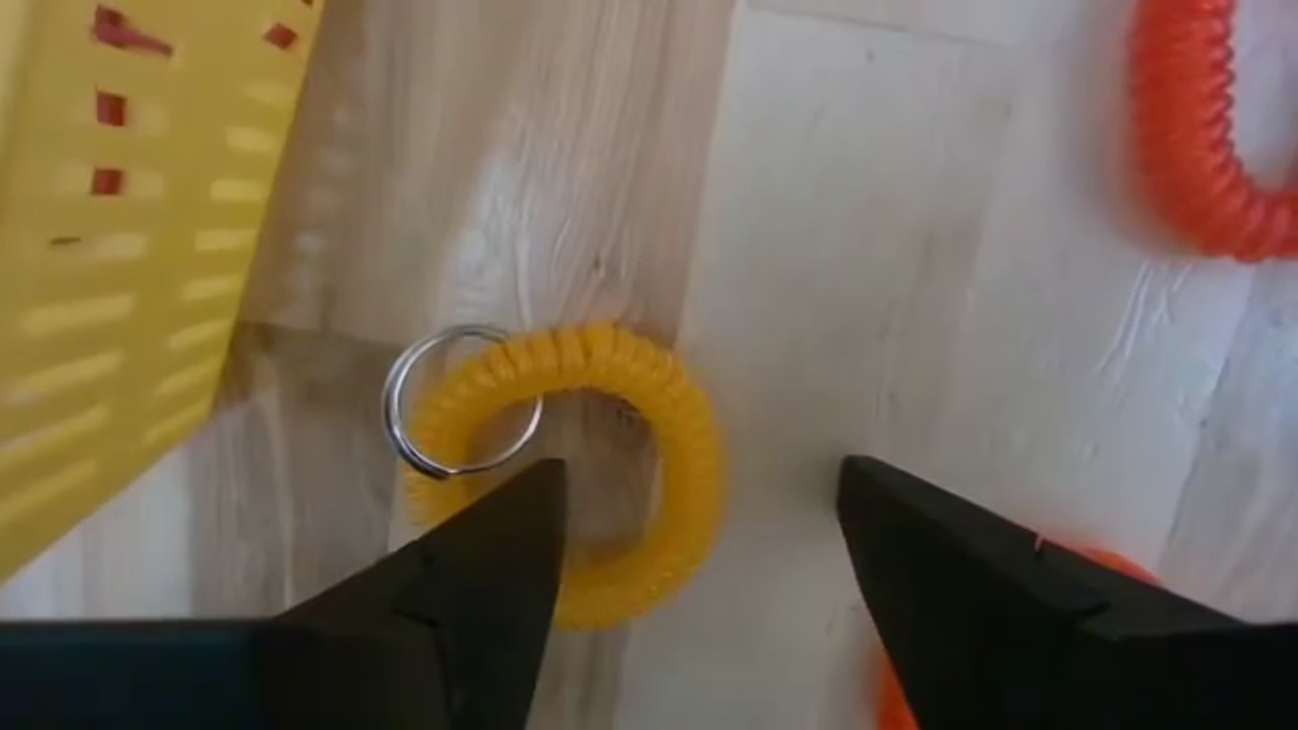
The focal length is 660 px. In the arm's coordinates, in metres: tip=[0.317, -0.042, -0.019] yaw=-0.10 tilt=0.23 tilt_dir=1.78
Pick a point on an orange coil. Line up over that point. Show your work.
Orange coil: at (1232, 215)
Spot straight below the gripper: (714, 486)
Error right in the picture ≈ 0.070 m
Error up in the picture ≈ 0.042 m
Picture right, in the arm's axes = (cos(yaw), sin(yaw)) = (cos(-0.10), sin(-0.10)) = (0.995, -0.100)
Picture up, in the arm's axes = (-sin(yaw), cos(yaw)) = (0.100, 0.995)
Move = error right * picture right + error up * picture up = 0.070 * (0.995, -0.100) + 0.042 * (0.100, 0.995) = (0.074, 0.035) m
Goal = tip + move = (0.317, -0.042) + (0.074, 0.035) = (0.391, -0.007) m
Distance to move = sqrt(0.074^2 + 0.035^2) = 0.082 m
Lined up before moving (within 0.02 m)? 0.082 >= 0.02, so no
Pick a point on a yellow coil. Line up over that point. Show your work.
Yellow coil: at (601, 357)
Spot straight below the gripper: (714, 486)
Error right in the picture ≈ -0.016 m
Error up in the picture ≈ 0.022 m
Picture right, in the arm's axes = (cos(yaw), sin(yaw)) = (cos(-0.10), sin(-0.10)) = (0.995, -0.100)
Picture up, in the arm's axes = (-sin(yaw), cos(yaw)) = (0.100, 0.995)
Move = error right * picture right + error up * picture up = -0.016 * (0.995, -0.100) + 0.022 * (0.100, 0.995) = (-0.014, 0.023) m
Goal = tip + move = (0.317, -0.042) + (-0.014, 0.023) = (0.303, -0.019) m
Distance to move = sqrt((-0.014)^2 + 0.023^2) = 0.027 m
Lined up before moving (within 0.02 m)? 0.027 >= 0.02, so no
